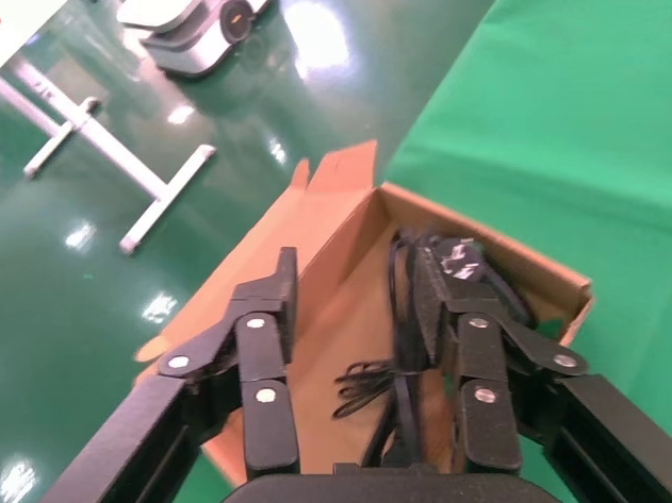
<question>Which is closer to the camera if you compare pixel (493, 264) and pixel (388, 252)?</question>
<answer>Pixel (493, 264)</answer>
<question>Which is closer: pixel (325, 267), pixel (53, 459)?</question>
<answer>Pixel (325, 267)</answer>
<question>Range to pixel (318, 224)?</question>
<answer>41.9 centimeters</answer>
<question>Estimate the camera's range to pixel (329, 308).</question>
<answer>41.8 centimeters</answer>
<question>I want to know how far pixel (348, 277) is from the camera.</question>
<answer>42.3 centimeters</answer>
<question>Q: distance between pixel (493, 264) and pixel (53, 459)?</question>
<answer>48.5 centimeters</answer>
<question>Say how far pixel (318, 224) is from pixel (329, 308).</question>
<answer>7.6 centimeters</answer>
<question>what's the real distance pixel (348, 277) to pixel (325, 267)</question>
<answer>3.3 centimeters</answer>
